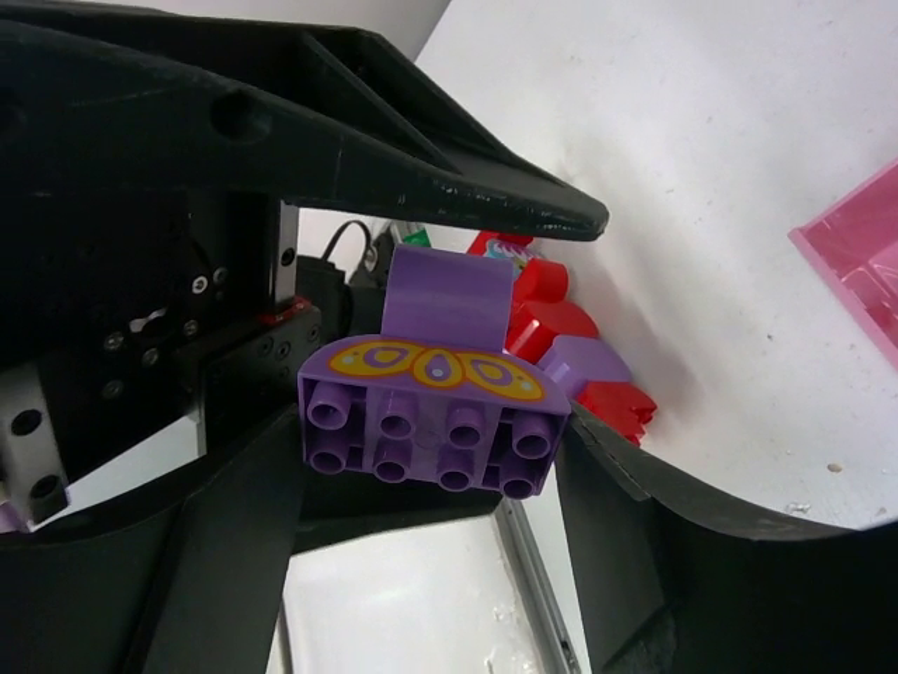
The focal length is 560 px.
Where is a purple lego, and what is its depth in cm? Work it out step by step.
Location: (432, 399)
Edge pixels: (317, 352), (558, 386)
Size in pixels = sqrt((558 - 317)^2 + (386 - 352)^2) = 243 px
True size ≈ 5.8 cm
Distance from the camera = focal length * true size / size in pixels = 560 * 5.8 / 243 = 13.4 cm
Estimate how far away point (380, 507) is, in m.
0.163
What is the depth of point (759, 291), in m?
0.296
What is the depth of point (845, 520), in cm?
25.7
